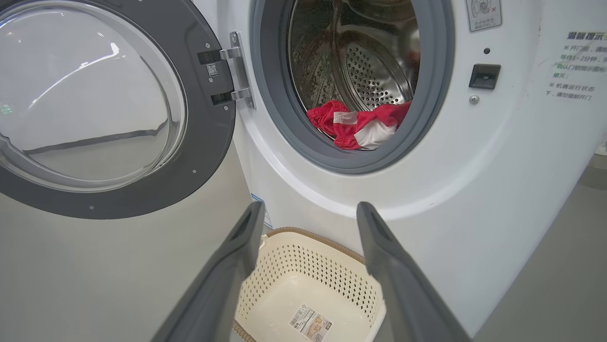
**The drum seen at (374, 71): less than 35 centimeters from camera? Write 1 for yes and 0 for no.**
0

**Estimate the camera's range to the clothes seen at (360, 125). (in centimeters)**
Approx. 39.7 centimeters

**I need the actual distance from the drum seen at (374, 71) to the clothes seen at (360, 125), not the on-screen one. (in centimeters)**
Approx. 27.5 centimeters

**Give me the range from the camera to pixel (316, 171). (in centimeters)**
Approx. 43.3 centimeters

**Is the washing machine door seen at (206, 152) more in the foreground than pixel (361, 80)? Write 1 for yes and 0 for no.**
1

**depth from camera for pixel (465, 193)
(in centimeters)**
Approx. 24.1 centimeters

